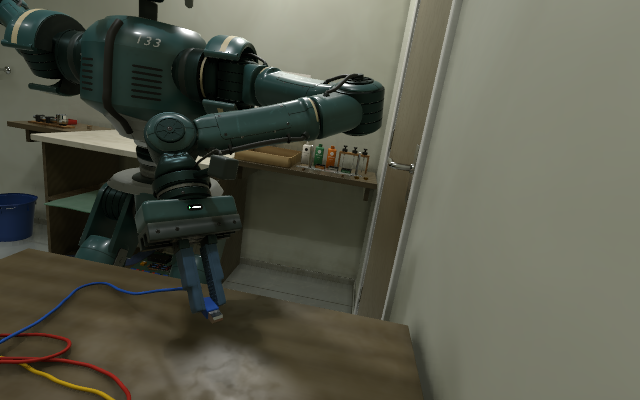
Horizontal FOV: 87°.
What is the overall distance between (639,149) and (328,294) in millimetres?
2092

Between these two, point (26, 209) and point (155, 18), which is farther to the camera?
point (26, 209)

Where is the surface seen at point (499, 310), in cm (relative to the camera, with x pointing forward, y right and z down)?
(29.9, 15.9, 9.8)

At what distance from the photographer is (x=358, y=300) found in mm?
1744

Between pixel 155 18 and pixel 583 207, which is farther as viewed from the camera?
pixel 155 18

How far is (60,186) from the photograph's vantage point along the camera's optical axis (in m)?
1.895

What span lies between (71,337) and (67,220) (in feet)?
6.376

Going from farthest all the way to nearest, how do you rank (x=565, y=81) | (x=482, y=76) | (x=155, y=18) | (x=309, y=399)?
(x=155, y=18) → (x=482, y=76) → (x=309, y=399) → (x=565, y=81)

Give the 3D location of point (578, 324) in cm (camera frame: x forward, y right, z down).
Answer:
(20.2, 15.5, 7.5)

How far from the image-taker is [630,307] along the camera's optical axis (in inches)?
6.67

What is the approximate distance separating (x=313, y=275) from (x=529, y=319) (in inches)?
84.76

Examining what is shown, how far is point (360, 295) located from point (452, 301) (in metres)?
1.367

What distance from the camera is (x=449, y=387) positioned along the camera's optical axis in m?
0.380

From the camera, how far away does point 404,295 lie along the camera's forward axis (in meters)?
0.698

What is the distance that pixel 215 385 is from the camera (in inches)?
15.51

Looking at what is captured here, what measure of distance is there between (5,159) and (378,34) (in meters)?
2.749

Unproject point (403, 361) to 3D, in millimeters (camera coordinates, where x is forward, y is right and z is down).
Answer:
(482, 120, 231)

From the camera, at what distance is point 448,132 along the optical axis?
57.8cm

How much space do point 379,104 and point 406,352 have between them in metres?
0.385

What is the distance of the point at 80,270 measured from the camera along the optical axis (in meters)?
0.582

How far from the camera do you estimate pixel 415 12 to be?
140.9 centimetres

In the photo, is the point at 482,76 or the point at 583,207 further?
the point at 482,76

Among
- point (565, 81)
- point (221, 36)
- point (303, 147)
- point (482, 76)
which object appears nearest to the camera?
point (565, 81)
